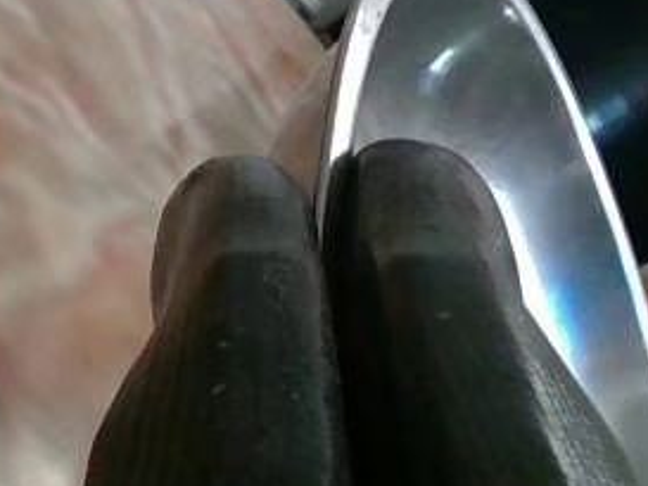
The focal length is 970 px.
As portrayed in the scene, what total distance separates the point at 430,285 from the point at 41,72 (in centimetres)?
34.8

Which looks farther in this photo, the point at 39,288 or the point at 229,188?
the point at 39,288

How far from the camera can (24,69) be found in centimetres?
37.7

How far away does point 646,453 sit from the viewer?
24.1cm

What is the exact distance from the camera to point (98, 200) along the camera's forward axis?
1.237 ft

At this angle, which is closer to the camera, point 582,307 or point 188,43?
point 582,307

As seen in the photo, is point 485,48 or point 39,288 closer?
point 485,48

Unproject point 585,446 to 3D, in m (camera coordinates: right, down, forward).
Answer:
(0.017, 0.013, 0.065)

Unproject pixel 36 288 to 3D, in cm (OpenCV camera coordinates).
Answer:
(-9.2, 1.5, 30.4)

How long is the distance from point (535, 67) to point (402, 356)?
0.162 m

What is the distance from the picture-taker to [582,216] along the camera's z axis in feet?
0.801

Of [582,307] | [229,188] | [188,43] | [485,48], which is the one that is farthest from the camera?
[188,43]

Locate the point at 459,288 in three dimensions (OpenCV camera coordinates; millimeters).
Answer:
(10, 3, 73)

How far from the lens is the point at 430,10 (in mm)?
181

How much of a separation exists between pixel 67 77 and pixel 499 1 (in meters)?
0.265

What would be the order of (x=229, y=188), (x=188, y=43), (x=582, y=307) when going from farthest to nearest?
(x=188, y=43) > (x=582, y=307) > (x=229, y=188)

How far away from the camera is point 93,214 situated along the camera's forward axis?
36.9 cm

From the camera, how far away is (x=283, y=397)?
2.49 inches

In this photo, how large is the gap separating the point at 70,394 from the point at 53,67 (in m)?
0.171

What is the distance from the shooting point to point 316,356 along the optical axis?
0.067 metres

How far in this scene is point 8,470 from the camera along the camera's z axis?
0.246 meters

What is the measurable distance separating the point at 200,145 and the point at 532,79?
32.7 centimetres
